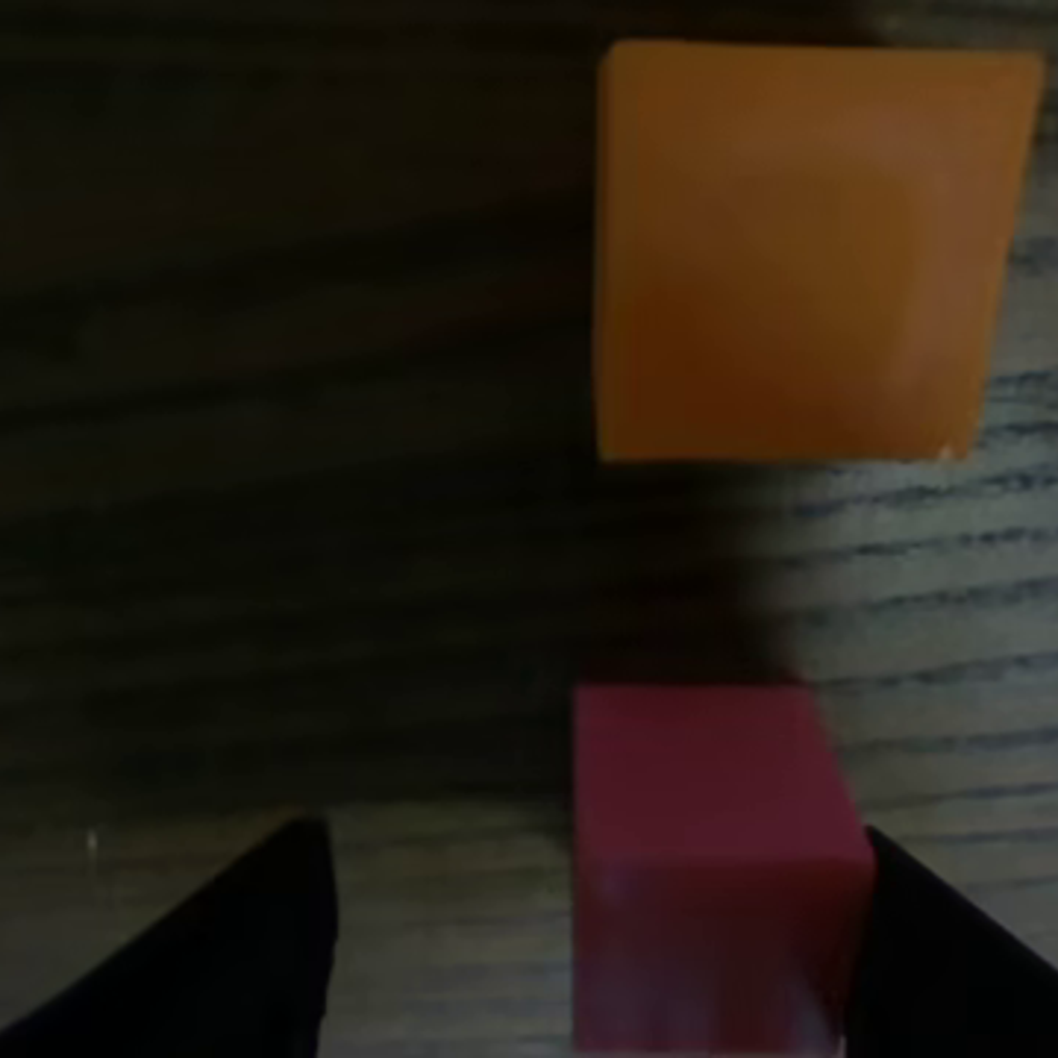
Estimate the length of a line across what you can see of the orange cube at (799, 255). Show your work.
Real span ≈ 2.4 cm
Endpoints: (600, 249), (1002, 263)
Span in pixels = √((1002 - 600)² + (263 - 249)²) = 402 px
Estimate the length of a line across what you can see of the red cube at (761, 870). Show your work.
Real span ≈ 2.5 cm
Endpoints: (578, 869), (872, 872)
Span in pixels = √((872 - 578)² + (872 - 869)²) = 294 px
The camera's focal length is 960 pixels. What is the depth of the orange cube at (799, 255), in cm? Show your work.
Depth = focal length × real span / span in pixels = 960 × 2.4 / 402 = 5.7 cm
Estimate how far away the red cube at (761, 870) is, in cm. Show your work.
Depth = focal length × real span / span in pixels = 960 × 2.5 / 294 = 8.2 cm
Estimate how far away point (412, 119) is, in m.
0.080
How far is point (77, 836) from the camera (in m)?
0.111
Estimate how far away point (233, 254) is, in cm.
8.4
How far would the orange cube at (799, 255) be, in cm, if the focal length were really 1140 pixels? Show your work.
Depth = focal length × real span / span in pixels = 1140 × 2.4 / 402 = 6.8 cm
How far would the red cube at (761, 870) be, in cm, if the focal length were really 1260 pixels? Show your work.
Depth = focal length × real span / span in pixels = 1260 × 2.5 / 294 = 10.7 cm
